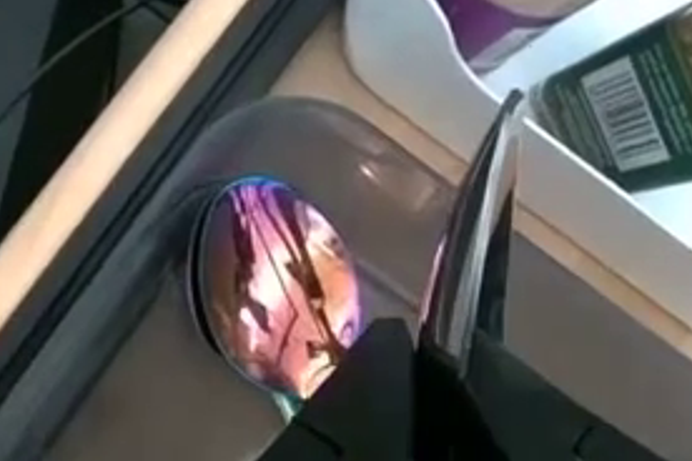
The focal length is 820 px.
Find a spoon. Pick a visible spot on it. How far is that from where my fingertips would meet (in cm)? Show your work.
Where the fingertips would meet: pixel (410, 346), depth ~ 11.0 cm
Spoon: pixel (282, 281), depth ~ 21.6 cm
Ahead = object depth - fingertip depth = 21.6 - 11.0 = 10.6 cm
Right of the fingertips ~ -2.4 cm
Down from the fingertips ~ 0.1 cm
Distance = sqrt(ahead**2 + right**2 + down**2) = sqrt(10.6**2 + (-2.4)**2 + 0.1**2) = 10.9 cm
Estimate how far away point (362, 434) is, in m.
0.072
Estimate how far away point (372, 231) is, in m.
0.242
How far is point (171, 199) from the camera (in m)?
0.218
